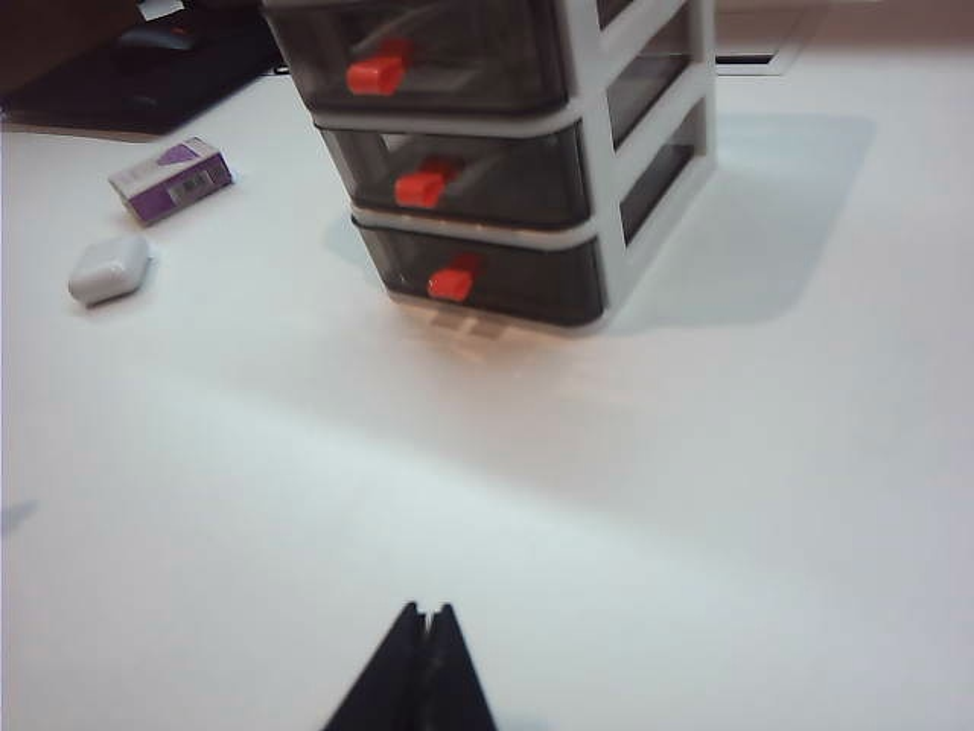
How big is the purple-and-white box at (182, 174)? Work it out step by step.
Real span ≈ 7.7 cm
Endpoints: (124, 204), (222, 155)
Span in pixels = √((222 − 124)² + (204 − 155)²) = 110 px
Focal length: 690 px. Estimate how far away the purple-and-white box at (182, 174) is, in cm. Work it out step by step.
Distance from the camera = focal length × real span / span in pixels = 690 × 7.7 / 110 = 48.3 cm
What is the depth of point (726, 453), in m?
0.25
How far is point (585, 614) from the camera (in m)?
0.22
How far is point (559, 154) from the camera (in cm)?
25.5
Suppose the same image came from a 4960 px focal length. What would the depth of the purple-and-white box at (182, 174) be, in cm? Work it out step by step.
Distance from the camera = focal length × real span / span in pixels = 4960 × 7.7 / 110 = 347.2 cm
